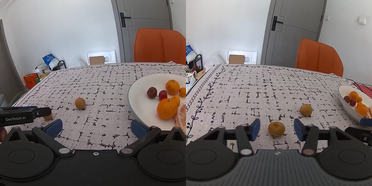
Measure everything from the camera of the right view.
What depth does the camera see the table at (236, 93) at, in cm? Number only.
24.8

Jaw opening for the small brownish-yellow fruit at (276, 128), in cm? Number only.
2.9

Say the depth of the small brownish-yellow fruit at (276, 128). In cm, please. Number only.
16.4

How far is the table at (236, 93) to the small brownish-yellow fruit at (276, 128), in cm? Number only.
14.4

